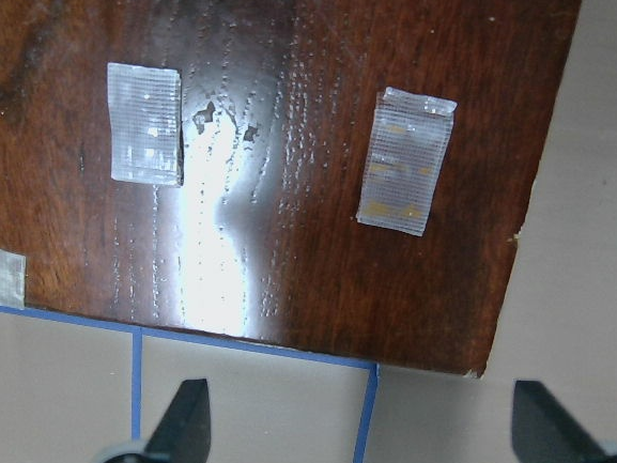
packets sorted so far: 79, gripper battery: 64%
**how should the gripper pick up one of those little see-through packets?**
pinch it gently by its edges, since it looks thin and flat and could be easy to crush.

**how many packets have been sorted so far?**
79 packets

**I want the one farther from the camera, the surface at 500,147 or the surface at 594,295.**
The surface at 594,295

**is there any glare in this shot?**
yes, there's a bright white reflection on the shiny dark wood.

**How distant is the surface at 180,61 from the point seen at 287,135?**
0.055 meters

**checking depth order, the surface at 224,418 or the point seen at 287,135 nearer the camera?**
The point seen at 287,135

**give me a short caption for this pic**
small clear packets on dark wood

